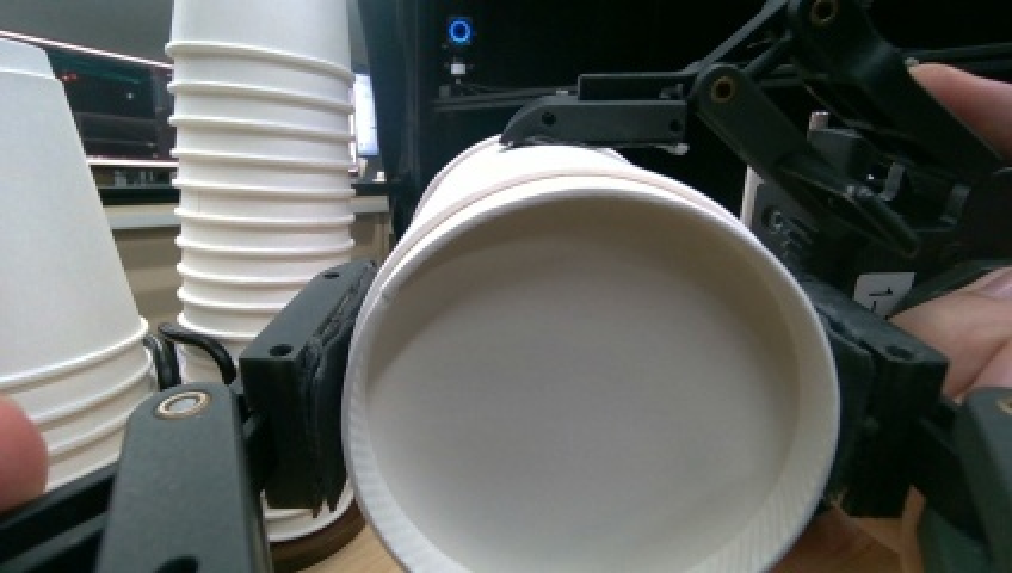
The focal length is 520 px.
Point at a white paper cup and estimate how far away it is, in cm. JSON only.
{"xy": [593, 380], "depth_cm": 7.6}
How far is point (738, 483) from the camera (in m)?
0.078
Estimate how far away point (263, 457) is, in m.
0.072
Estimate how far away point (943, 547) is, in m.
0.065
